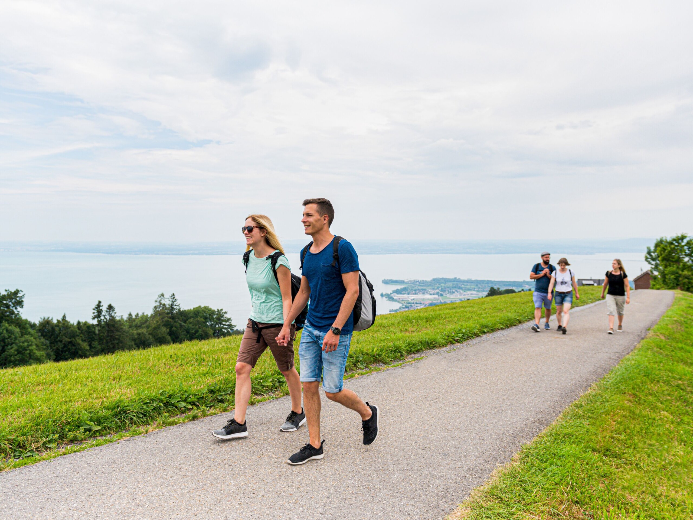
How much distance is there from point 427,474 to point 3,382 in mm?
6244

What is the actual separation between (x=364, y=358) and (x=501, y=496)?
4.48m

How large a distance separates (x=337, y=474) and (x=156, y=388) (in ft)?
10.2

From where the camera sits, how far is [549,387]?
647 cm

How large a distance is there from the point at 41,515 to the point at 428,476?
288 centimetres

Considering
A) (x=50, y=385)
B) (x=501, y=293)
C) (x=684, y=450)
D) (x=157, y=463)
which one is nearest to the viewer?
(x=157, y=463)

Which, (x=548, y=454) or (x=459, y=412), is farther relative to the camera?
(x=459, y=412)

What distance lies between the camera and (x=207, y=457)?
13.2 ft

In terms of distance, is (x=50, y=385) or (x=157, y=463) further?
(x=50, y=385)

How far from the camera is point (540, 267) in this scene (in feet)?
39.1

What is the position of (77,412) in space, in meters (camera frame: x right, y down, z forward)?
(-2.92, 1.65, 4.83)

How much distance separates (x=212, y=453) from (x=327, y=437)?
112 centimetres

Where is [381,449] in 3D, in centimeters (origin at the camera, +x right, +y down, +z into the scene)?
(33, 180, 422)

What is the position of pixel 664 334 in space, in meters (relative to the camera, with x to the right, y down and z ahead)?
(8.40, 1.98, 11.77)

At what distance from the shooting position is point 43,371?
737 centimetres

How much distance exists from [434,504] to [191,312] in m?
57.8

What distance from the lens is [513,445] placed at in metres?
4.39

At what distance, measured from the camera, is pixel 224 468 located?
12.5 ft

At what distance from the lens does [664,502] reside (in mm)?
3553

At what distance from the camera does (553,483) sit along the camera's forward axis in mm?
3609

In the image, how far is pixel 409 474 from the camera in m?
3.74

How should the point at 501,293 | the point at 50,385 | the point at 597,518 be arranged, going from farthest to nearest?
the point at 501,293 → the point at 50,385 → the point at 597,518
